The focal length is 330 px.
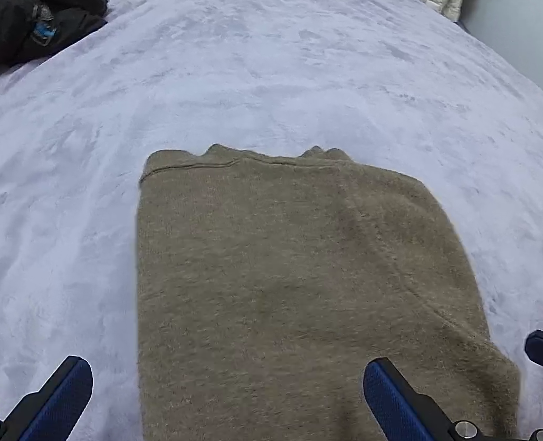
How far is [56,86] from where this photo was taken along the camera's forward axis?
37.6cm

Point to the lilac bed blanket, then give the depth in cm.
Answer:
(12, 222), 21.7 cm

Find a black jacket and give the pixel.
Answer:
[12, 16]

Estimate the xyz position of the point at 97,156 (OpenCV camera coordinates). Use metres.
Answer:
(-0.162, -0.066, 0.276)

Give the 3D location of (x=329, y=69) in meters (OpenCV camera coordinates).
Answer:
(0.086, -0.213, 0.423)

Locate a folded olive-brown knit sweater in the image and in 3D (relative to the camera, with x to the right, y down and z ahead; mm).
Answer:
(276,301), at (3, 41, 162)

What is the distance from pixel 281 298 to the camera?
164 millimetres

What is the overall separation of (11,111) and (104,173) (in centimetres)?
25.8

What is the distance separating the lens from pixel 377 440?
0.113 meters

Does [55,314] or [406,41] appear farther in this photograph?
[406,41]

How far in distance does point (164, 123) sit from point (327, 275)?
23.1cm

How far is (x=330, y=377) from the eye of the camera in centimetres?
13.5

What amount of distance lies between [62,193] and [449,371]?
1.022 feet

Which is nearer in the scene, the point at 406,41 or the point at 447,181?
the point at 447,181

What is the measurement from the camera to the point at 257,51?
0.437m

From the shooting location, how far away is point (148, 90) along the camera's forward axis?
35.3 cm

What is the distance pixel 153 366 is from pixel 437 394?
5.51 inches

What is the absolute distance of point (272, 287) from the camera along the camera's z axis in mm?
168

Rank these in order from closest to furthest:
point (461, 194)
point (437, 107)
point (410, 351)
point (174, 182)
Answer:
1. point (410, 351)
2. point (174, 182)
3. point (461, 194)
4. point (437, 107)

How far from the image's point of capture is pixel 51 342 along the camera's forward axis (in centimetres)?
15.9
